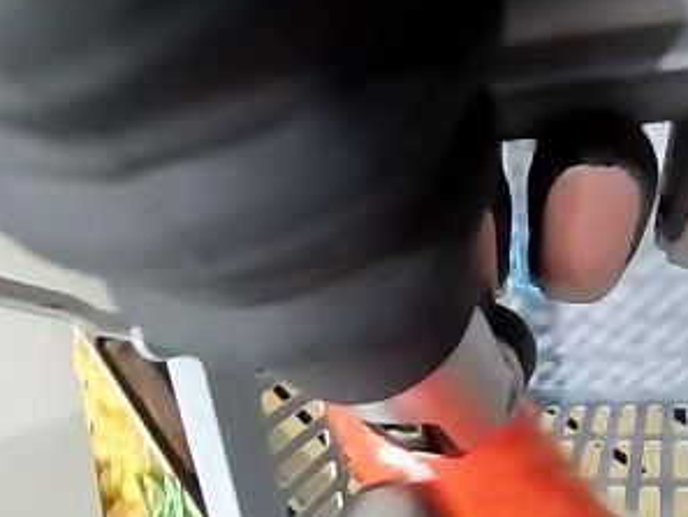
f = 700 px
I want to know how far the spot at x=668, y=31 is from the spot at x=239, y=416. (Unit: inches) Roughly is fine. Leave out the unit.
11

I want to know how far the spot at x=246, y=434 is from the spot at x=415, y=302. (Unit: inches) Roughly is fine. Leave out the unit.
10

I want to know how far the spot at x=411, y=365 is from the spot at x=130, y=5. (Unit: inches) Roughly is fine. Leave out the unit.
2

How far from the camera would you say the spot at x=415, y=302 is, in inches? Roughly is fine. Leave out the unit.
3

